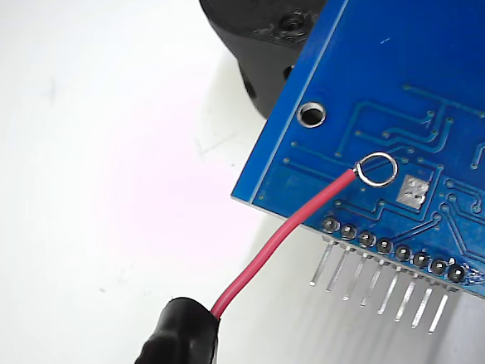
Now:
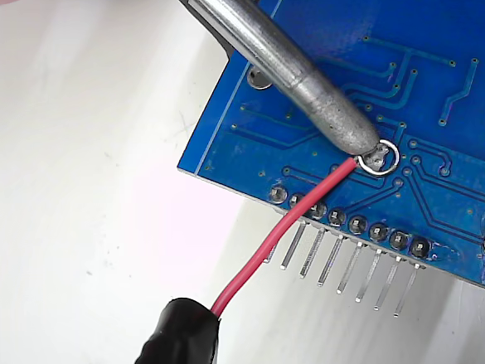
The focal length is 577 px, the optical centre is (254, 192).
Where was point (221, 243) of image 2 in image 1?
[235, 268]
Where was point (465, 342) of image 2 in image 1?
[464, 362]
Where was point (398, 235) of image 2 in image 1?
[439, 262]
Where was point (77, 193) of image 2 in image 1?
[84, 214]
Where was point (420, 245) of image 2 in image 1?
[458, 272]
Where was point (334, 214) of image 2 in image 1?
[383, 243]
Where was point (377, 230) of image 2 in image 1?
[421, 258]
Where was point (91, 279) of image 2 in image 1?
[99, 299]
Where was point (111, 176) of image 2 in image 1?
[121, 199]
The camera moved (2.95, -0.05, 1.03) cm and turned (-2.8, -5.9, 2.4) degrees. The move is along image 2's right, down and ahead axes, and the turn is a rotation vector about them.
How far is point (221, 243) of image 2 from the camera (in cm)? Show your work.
In image 1: (235, 268)
Lens distortion: small
Without the rotation = (235, 268) rotated by (2.8, 5.9, -2.4) degrees = (297, 239)
Shift in x = 297 - 221 = 76 px
Pixels from centre = 297 - 254 = 43 px
Depth = (focal length * move right - pixels from centre * move ahead) / shift = (577 * 2.95 - 43 * 1.03) / 76 = (1702.15 - 44.29) / 76 = 1657.86 / 76 = 21.8 cm
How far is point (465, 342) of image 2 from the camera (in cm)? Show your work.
In image 1: (464, 362)
Lens distortion: too large to triangulate
Depth: about 17.8 cm
